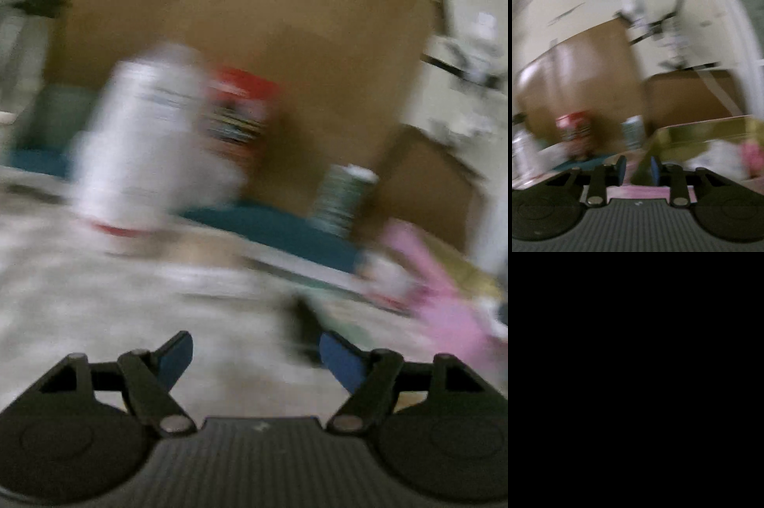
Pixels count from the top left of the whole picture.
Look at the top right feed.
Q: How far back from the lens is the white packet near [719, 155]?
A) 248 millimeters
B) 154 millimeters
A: A) 248 millimeters
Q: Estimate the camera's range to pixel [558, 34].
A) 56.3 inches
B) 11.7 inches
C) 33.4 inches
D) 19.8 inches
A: D) 19.8 inches
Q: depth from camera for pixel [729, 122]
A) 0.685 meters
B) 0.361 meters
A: B) 0.361 meters
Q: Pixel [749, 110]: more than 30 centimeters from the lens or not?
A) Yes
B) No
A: A) Yes
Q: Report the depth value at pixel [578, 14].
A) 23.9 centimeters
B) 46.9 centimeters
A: B) 46.9 centimeters
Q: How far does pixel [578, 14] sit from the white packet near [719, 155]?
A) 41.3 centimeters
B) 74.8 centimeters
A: B) 74.8 centimeters
